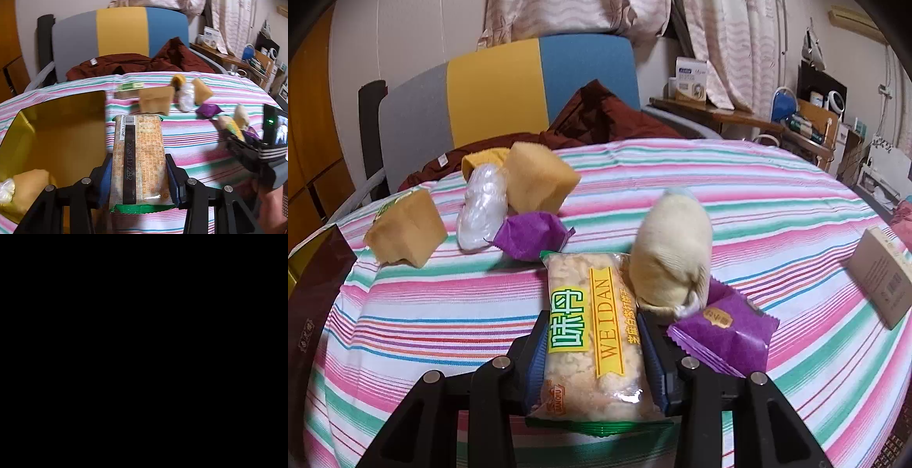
[request] Tell which is farther away: the cracker packet seen at (139,156) or the surface at (128,23). Answer in a sentence.
[reply] In terms of distance to the camera, between the cracker packet seen at (139,156) and the surface at (128,23) the larger belongs to the surface at (128,23).
[request] Estimate how far from the lens the gold box seen at (52,144) is. In inches, please. Answer in a sentence.
[reply] In camera coordinates, the gold box seen at (52,144) has a depth of 8.7 in.
[request] i need the depth for the surface at (215,111)
In inches, please. Answer in a sentence.
[reply] Looking through the camera, the surface at (215,111) is about 11.3 in away.
[request] The green carton seen at (129,87) closer than 7 in to the lens? Return a boolean.
[reply] False
[request] Guess how far the surface at (119,63) is from the lens. In inches, please. Answer in a sentence.
[reply] From the lens, the surface at (119,63) is about 33.4 in away.
[request] Depth to the surface at (126,40), please. In inches, please. Tell me briefly.
[reply] The surface at (126,40) is at a depth of 32.4 in.
[request] Verify: the surface at (144,146) has smaller depth from the camera than the surface at (41,161). Return a boolean.
[reply] True
